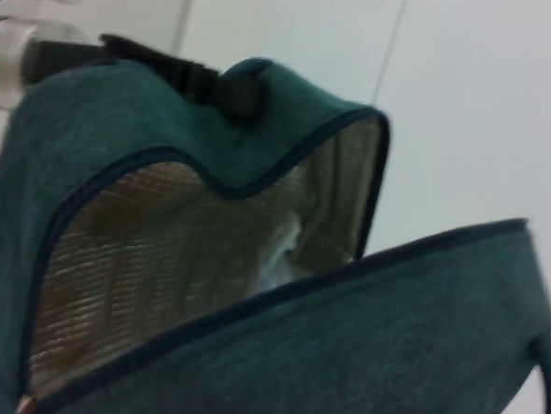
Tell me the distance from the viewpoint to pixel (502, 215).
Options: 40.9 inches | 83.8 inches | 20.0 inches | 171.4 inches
20.0 inches

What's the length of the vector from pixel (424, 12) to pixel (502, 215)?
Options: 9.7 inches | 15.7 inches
9.7 inches

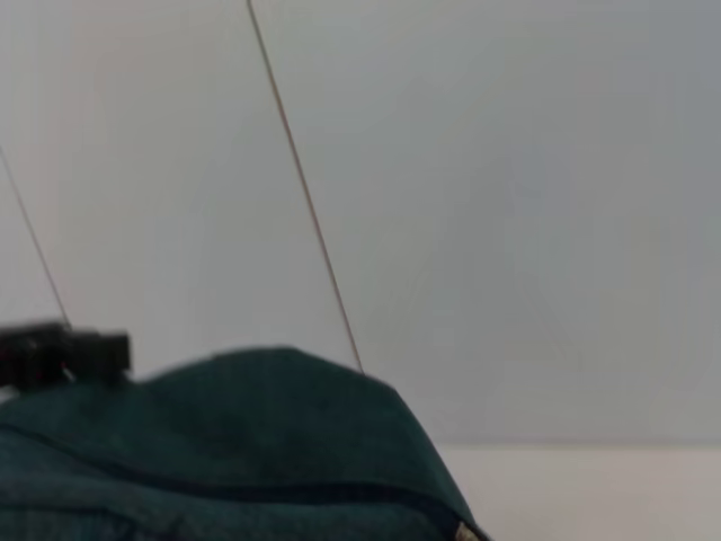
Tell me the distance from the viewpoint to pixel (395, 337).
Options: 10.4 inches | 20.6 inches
20.6 inches

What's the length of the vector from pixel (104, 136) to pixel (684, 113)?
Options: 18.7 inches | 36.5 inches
18.7 inches

